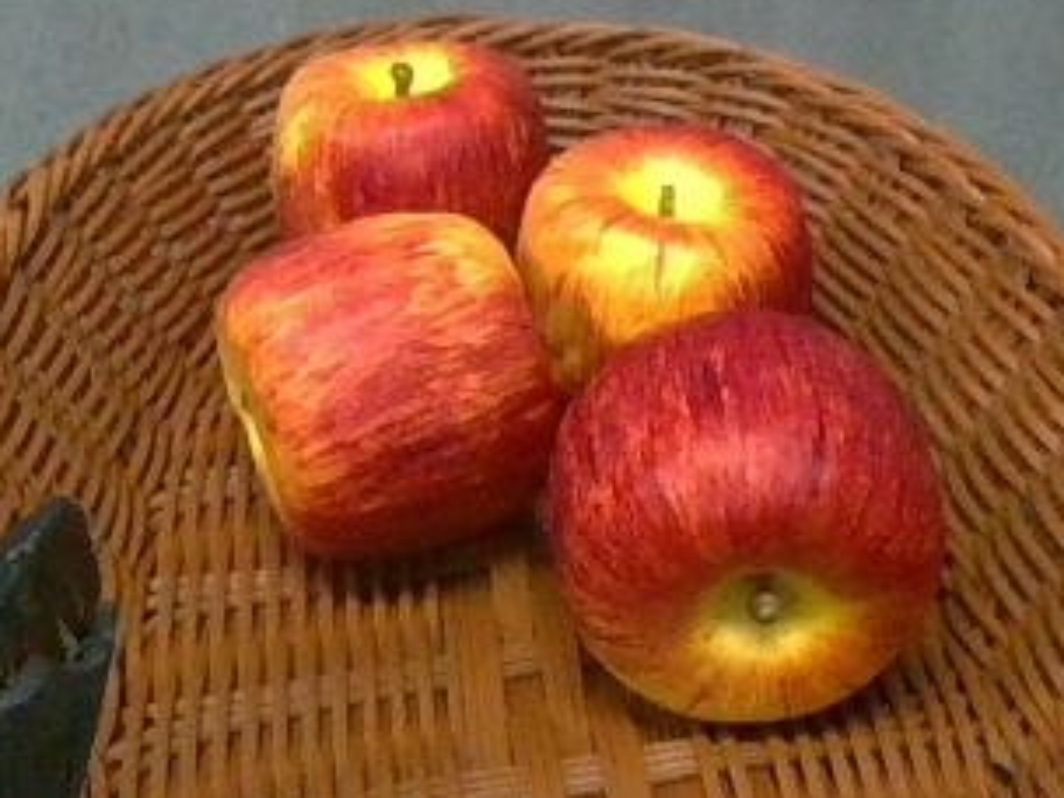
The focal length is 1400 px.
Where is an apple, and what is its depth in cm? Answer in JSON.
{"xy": [747, 505], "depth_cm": 22.1}
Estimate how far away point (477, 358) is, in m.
0.264
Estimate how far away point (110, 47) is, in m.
0.557
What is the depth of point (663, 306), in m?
0.284
